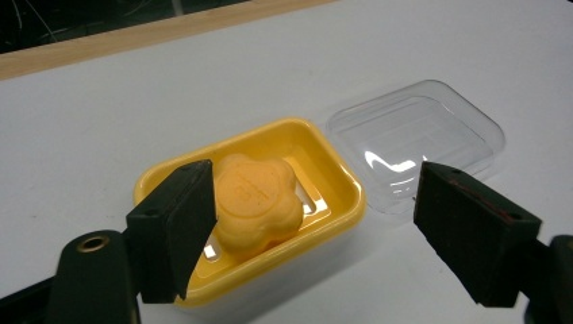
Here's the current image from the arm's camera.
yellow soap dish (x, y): <335, 177>
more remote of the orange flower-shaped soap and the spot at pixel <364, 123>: the spot at pixel <364, 123>
